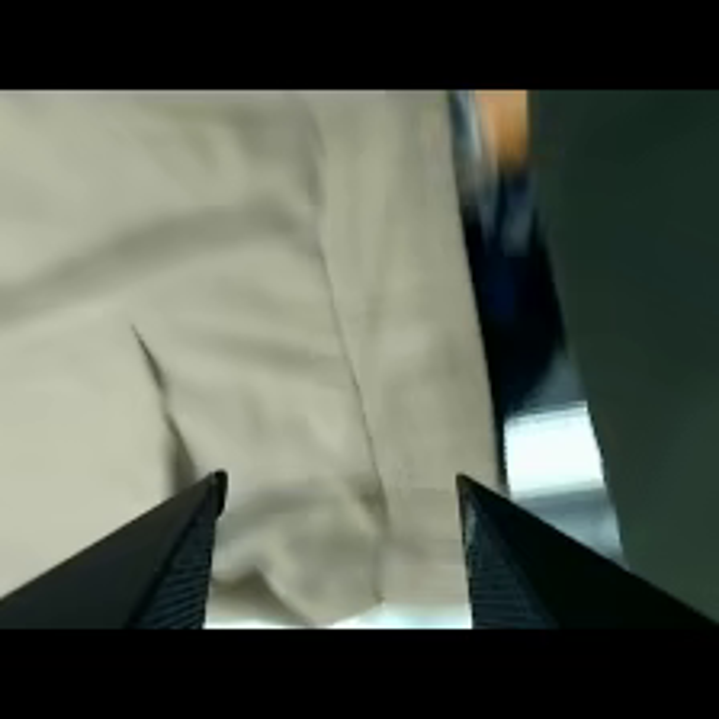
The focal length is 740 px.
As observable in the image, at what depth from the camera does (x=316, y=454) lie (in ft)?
1.00

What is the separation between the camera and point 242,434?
0.31 metres

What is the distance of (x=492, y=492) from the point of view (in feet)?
0.51

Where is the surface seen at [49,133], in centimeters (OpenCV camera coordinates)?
(-10.7, -10.9, 30.2)

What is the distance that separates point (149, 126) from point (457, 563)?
0.688 ft

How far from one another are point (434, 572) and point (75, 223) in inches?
8.16

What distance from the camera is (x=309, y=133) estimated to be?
0.890 ft

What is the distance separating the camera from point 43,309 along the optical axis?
326 millimetres

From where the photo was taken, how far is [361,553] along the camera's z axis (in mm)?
304

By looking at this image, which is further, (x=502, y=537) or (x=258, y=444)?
(x=258, y=444)

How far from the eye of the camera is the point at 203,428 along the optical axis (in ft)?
1.03

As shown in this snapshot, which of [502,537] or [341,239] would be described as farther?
[341,239]

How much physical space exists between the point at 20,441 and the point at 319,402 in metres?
0.15

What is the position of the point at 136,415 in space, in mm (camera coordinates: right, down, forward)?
(-77, 7, 321)

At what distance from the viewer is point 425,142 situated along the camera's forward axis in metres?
0.25

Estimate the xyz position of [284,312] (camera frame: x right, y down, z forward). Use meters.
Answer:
(-0.011, -0.034, 0.293)

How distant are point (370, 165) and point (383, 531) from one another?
0.466 ft

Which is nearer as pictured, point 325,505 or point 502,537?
point 502,537

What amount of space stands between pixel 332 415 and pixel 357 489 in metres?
0.03

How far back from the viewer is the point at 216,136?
0.28 meters

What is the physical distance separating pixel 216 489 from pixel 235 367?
0.14 m
